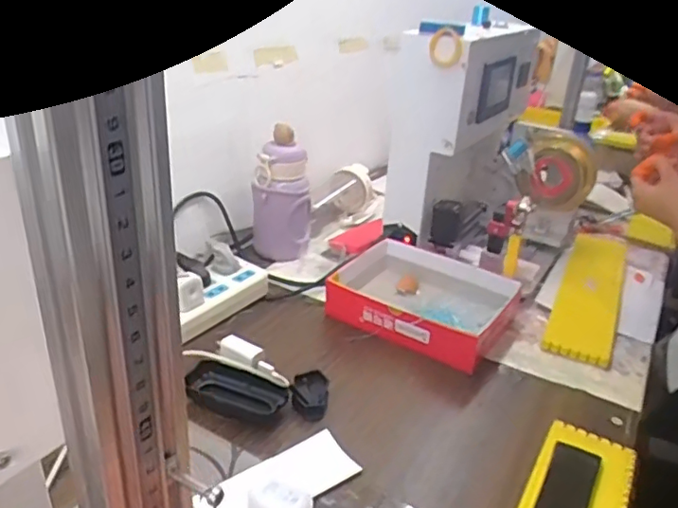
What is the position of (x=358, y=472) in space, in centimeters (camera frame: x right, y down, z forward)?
(1.8, 20.5, 55.3)

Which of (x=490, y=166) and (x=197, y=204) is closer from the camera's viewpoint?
(x=197, y=204)

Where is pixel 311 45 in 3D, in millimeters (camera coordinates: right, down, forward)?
(-68, -506, 1429)

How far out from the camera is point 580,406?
0.661 meters

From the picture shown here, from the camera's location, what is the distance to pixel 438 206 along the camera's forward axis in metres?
0.895

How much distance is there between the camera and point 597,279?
3.054ft

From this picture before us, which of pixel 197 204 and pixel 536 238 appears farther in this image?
pixel 536 238

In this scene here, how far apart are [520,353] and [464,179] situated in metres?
0.419

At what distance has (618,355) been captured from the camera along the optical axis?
743 mm

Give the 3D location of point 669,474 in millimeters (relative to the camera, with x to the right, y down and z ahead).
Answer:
(354, 236, 630)

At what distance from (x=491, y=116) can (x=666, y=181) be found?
279 millimetres

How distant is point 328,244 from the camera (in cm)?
95.0

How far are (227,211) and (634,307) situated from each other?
64.8 cm

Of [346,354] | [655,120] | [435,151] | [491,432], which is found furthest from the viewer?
[655,120]

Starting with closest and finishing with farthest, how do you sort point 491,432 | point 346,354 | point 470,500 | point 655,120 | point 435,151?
point 470,500 < point 491,432 < point 346,354 < point 435,151 < point 655,120

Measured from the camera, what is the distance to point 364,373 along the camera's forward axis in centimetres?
68.0

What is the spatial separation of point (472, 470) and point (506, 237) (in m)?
0.375

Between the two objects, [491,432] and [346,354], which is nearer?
[491,432]

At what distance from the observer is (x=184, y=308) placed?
2.326 ft

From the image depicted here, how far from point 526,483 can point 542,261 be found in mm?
485

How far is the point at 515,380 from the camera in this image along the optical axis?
0.694 metres

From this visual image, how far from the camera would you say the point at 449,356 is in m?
0.701

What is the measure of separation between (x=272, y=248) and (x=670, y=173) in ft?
1.890
